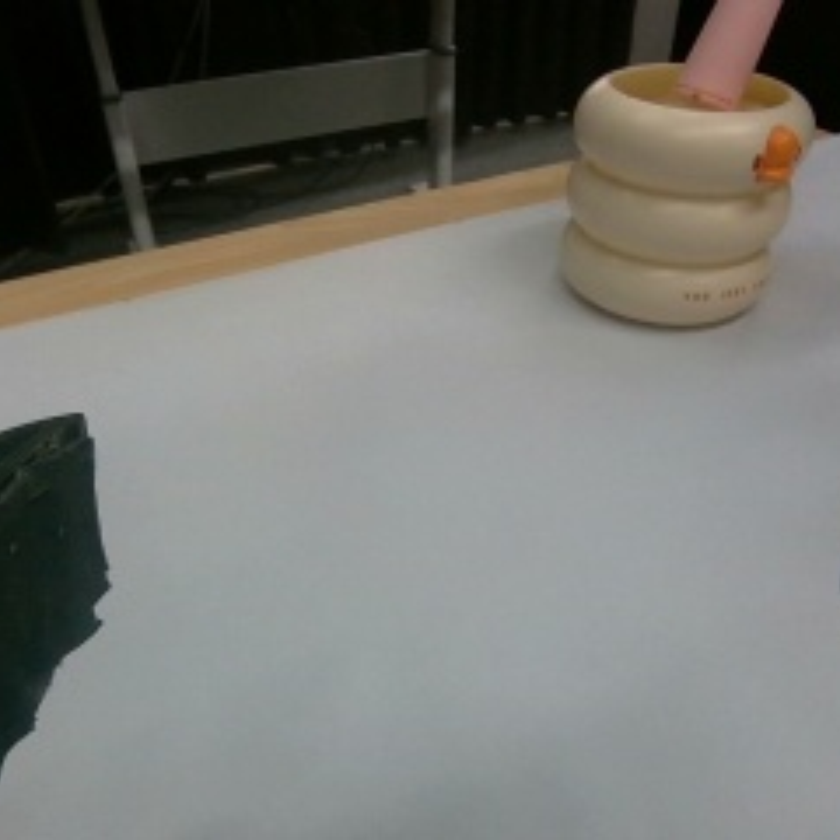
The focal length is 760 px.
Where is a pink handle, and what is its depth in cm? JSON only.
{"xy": [719, 43], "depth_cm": 30.9}
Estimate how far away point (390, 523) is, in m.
0.264
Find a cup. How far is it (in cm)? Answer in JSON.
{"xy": [684, 169], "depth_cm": 31.3}
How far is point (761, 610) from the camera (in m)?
0.233
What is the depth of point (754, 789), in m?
0.190
